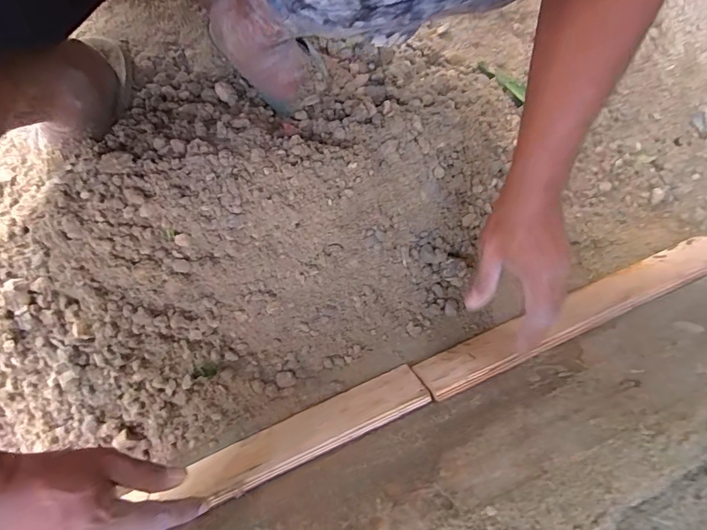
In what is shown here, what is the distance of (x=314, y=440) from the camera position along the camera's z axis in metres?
0.465

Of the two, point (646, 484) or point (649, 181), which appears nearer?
point (646, 484)

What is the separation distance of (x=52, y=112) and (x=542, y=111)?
49.4cm

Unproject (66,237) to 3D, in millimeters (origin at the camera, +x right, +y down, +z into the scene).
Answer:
(-307, -30, 440)

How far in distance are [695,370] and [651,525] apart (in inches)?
7.23

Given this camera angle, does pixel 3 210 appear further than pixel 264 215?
Yes

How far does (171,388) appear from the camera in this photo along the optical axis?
1.676ft

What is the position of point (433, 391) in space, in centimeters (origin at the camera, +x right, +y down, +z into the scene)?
(8.9, 14.2, 46.8)

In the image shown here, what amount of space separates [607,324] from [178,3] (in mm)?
689

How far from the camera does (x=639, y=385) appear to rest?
1.232 ft

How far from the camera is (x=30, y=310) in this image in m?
0.453

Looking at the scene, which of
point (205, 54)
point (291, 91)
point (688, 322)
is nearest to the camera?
point (688, 322)

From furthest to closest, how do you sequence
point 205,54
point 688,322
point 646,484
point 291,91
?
1. point 205,54
2. point 291,91
3. point 688,322
4. point 646,484

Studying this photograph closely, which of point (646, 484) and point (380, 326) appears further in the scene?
point (380, 326)

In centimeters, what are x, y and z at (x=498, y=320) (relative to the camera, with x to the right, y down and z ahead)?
(19.5, 7.5, 56.5)

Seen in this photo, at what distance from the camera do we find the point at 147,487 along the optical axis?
0.347 metres

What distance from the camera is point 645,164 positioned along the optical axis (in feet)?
2.005

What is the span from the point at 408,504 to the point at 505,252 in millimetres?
242

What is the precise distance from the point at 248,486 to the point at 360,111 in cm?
43.2

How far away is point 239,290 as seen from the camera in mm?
494

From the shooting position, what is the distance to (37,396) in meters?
0.470

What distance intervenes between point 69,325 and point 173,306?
11.4cm

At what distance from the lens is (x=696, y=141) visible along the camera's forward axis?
61.9cm
